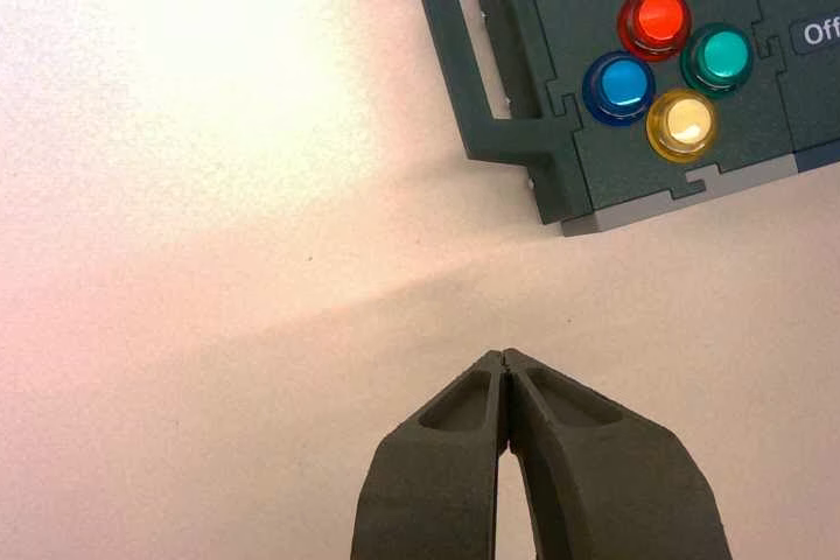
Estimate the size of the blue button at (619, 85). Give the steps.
Actual span ≈ 3.0 cm
Opposite edges: (602, 122), (634, 57)
Span in the image = √((634 - 602)² + (122 - 57)²) = 72 px
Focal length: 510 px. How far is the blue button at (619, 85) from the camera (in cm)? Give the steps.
Depth = focal length × actual span / span in the image = 510 × 3.0 / 72 = 21.2 cm
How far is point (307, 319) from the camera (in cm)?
31.1
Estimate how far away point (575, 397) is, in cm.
10.1
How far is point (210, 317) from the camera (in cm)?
30.8
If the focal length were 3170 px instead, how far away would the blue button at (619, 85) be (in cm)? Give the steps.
Depth = focal length × actual span / span in the image = 3170 × 3.0 / 72 = 132.1 cm
